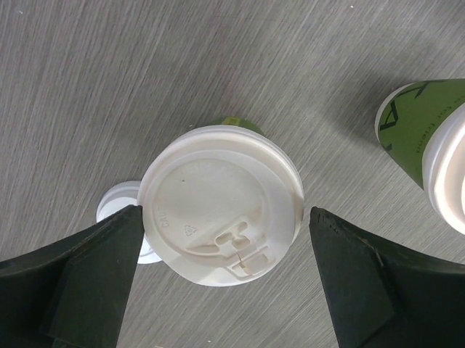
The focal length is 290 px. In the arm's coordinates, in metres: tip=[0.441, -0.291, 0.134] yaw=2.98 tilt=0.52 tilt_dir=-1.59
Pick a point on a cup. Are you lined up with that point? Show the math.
Cup: pixel (420, 119)
Spot straight below the gripper: (226, 210)
Error right in the image ≈ 0.110 m
Error up in the image ≈ 0.042 m
Image right, in the arm's axes = (cos(yaw), sin(yaw)) = (cos(2.98), sin(2.98)) = (-0.987, 0.161)
Image up, in the arm's axes = (-sin(yaw), cos(yaw)) = (-0.161, -0.987)
Move = error right × image right + error up × image up = 0.110 × (-0.987, 0.161) + 0.042 × (-0.161, -0.987) = (-0.115, -0.024) m
Goal = tip + move = (0.441, -0.291) + (-0.115, -0.024) = (0.326, -0.315) m
Distance to move = √((-0.115)² + (-0.024)²) = 0.117 m
Lined up (within 0.02 m)? 0.117 ≥ 0.02, so no
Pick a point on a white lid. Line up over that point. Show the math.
White lid: pixel (220, 197)
Spot straight below the gripper: (226, 210)
Error right in the image ≈ -0.003 m
Error up in the image ≈ 0.010 m
Image right, in the arm's axes = (cos(yaw), sin(yaw)) = (cos(2.98), sin(2.98)) = (-0.987, 0.161)
Image up, in the arm's axes = (-sin(yaw), cos(yaw)) = (-0.161, -0.987)
Move = error right × image right + error up × image up = -0.003 × (-0.987, 0.161) + 0.010 × (-0.161, -0.987) = (0.001, -0.010) m
Goal = tip + move = (0.441, -0.291) + (0.001, -0.010) = (0.442, -0.301) m
Distance to move = √(0.001² + (-0.010)²) = 0.010 m
Lined up to begin with (within 0.02 m)? 0.010 < 0.02, so yes
